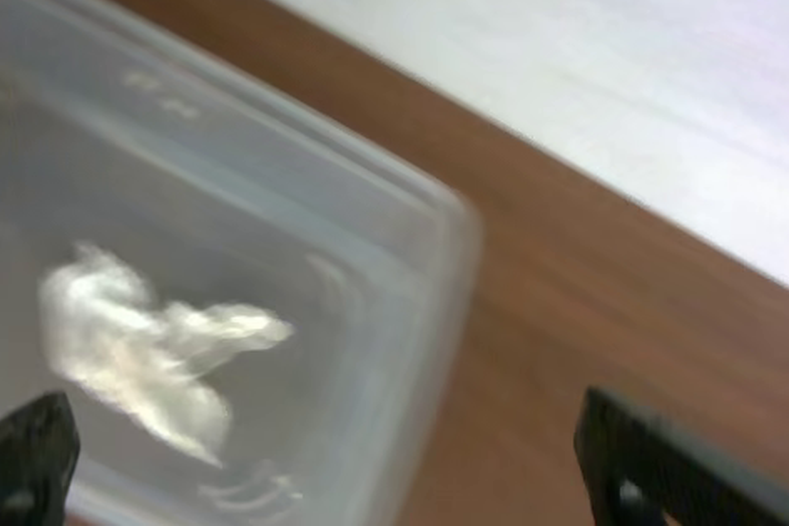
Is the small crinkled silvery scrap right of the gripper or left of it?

My answer: left.

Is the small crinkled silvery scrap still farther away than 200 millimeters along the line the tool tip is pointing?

nope

